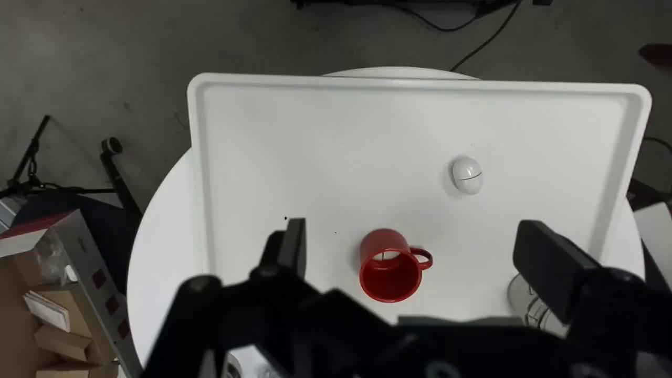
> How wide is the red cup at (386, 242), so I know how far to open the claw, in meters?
Something like 0.111 m.
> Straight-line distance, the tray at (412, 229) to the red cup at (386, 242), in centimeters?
Somewhere around 5.6 cm.
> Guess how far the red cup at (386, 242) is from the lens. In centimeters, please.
The camera is 60.2 cm from the red cup at (386, 242).
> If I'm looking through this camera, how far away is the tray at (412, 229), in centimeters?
Maybe 62.9 cm.
